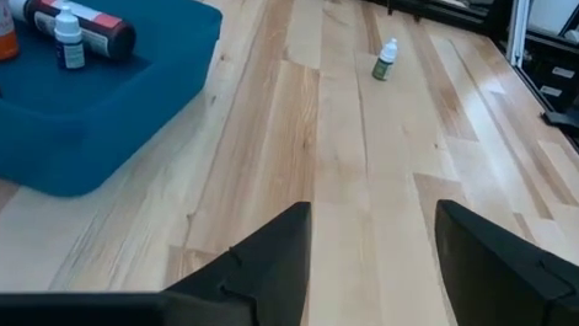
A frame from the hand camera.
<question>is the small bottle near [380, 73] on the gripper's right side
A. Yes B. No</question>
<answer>A</answer>
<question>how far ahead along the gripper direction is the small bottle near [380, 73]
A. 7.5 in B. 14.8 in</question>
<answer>B</answer>
